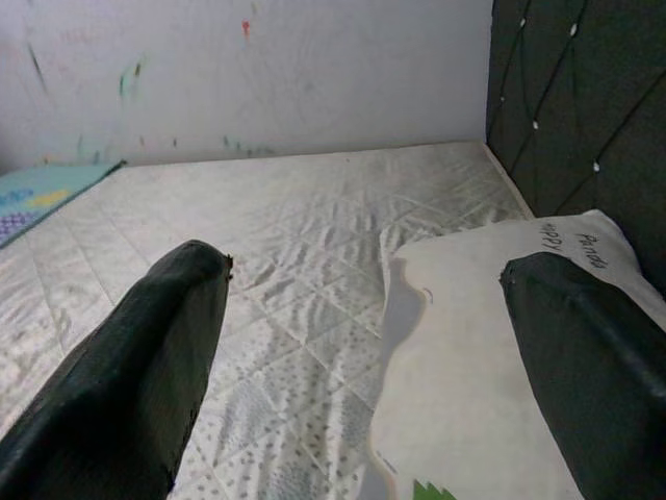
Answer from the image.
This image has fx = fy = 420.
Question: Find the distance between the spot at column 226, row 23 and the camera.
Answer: about 1.268 metres

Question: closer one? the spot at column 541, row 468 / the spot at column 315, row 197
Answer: the spot at column 541, row 468

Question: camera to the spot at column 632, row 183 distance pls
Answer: about 0.538 metres

